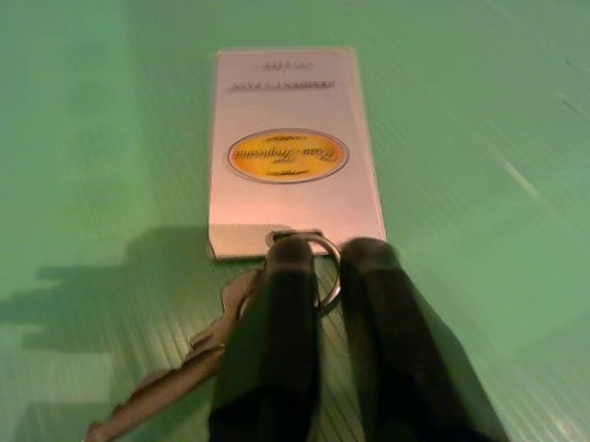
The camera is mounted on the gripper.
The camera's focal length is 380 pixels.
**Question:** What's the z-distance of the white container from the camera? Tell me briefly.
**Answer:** I can't find the white container in this picture.

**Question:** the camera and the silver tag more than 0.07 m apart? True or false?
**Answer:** true

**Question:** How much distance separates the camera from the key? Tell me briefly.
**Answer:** The key sits 0.087 m from the camera.

